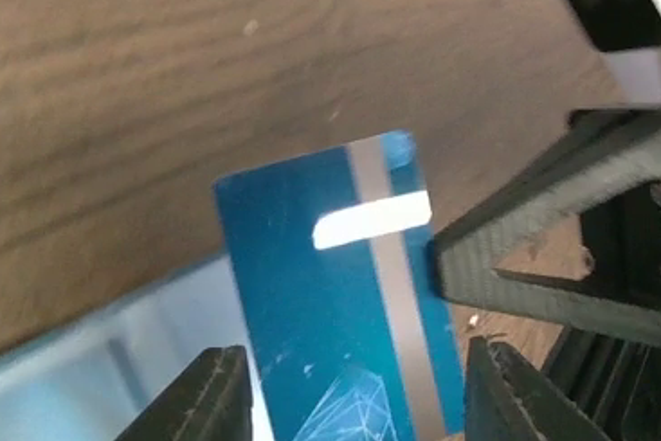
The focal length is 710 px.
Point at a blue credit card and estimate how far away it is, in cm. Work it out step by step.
Location: (330, 227)
Opposite edges: (249, 336), (433, 291)
Apparent size = sqrt((433 - 249)^2 + (336 - 291)^2) = 189 px
True size: about 4.9 cm
Depth = focal length * true size / apparent size = 710 * 4.9 / 189 = 18.4 cm
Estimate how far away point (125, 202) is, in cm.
24.3
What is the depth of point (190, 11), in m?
0.308
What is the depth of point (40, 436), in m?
0.183
